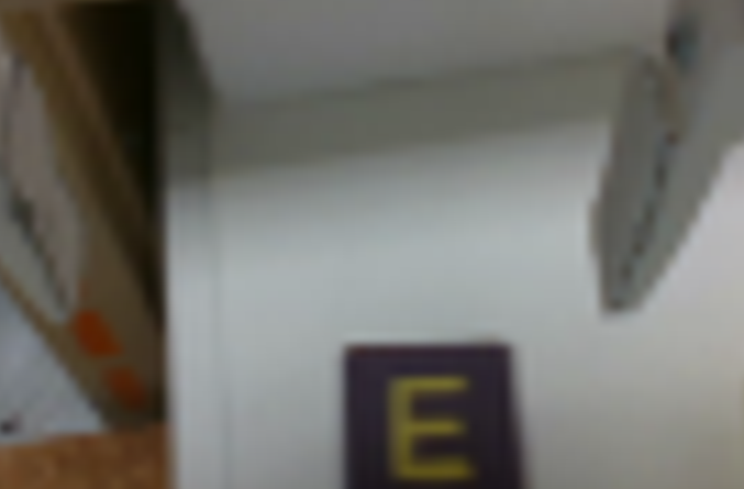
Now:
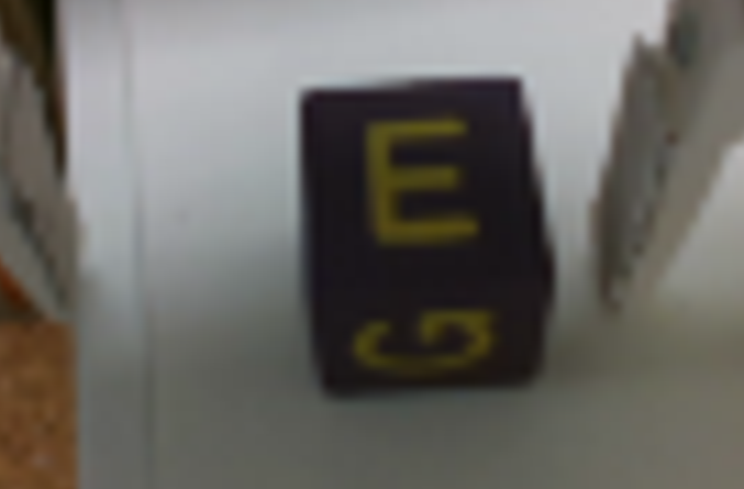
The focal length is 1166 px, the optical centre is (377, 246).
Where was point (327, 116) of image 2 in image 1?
[365, 369]
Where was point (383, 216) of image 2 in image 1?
[403, 456]
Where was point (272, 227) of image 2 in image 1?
[327, 420]
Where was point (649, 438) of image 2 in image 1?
out of view
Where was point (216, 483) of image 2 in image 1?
out of view
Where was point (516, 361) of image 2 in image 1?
out of view
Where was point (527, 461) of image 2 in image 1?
out of view
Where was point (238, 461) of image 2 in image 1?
out of view
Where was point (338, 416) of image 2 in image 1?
out of view
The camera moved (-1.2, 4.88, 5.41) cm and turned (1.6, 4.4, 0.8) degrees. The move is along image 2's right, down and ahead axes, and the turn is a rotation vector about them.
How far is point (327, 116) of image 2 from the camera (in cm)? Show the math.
In image 1: (365, 369)
Lens distortion: small
Without the rotation = (365, 369) rotated by (-1.6, -4.4, -0.8) degrees = (277, 403)
Shift in y = 403 − 116 = 287 px
Pixels from centre = 403 − 246 = 157 px
Depth = (focal length × move down − pixels from centre × move ahead) ÷ shift = (1166 × 4.88 − 157 × 5.41) ÷ 287 = (5690.08 − 849.37) ÷ 287 = 4840.71 ÷ 287 = 16.9 cm
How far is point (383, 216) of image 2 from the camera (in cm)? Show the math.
In image 1: (403, 456)
Lens distortion: small
Without the rotation = (403, 456) rotated by (-1.6, -4.4, -0.8) degrees = (316, 490)
Shift in y = 490 − 216 = 274 px
Pixels from centre = 490 − 246 = 244 px
Depth = (focal length × move down − pixels from centre × move ahead) ÷ shift = (1166 × 4.88 − 244 × 5.41) ÷ 274 = (5690.08 − 1320.04) ÷ 274 = 4370.04 ÷ 274 = 15.9 cm
